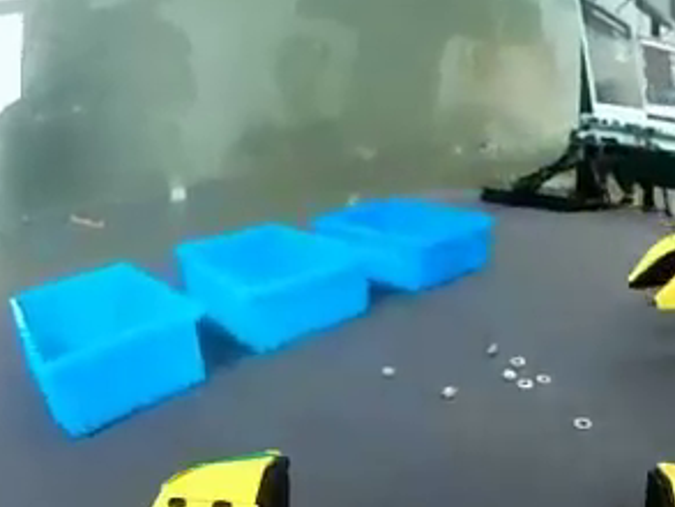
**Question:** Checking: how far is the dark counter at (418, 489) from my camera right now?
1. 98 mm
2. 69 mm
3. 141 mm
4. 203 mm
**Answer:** 4.

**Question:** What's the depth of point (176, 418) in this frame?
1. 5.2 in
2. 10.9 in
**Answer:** 2.

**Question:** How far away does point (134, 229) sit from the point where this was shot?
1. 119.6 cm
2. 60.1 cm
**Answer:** 2.

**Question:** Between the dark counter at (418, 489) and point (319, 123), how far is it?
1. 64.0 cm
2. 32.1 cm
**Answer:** 1.

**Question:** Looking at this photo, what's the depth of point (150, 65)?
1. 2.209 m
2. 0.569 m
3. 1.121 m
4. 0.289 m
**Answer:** 2.

